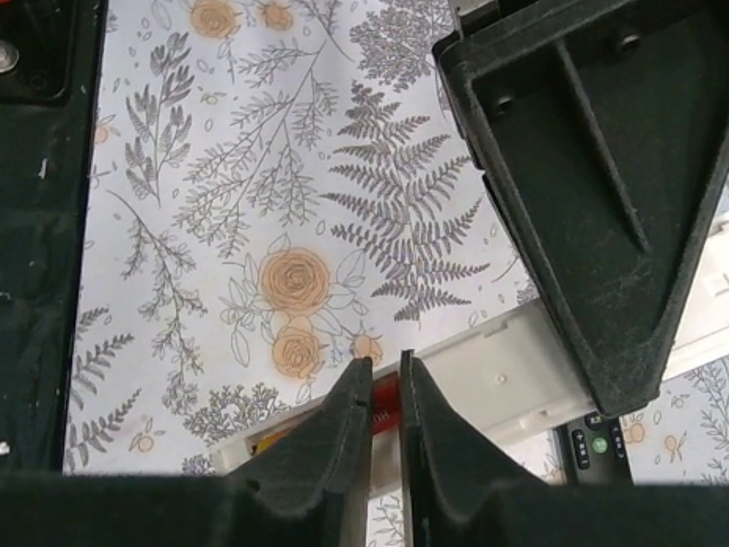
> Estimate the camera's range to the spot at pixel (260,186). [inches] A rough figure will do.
around 14 inches
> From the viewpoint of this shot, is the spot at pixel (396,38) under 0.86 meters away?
yes
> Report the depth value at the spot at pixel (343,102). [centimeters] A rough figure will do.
around 39 centimeters
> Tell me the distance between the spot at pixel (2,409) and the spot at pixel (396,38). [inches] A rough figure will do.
around 13 inches
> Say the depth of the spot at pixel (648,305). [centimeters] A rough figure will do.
around 13 centimeters
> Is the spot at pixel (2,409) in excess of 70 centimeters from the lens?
no
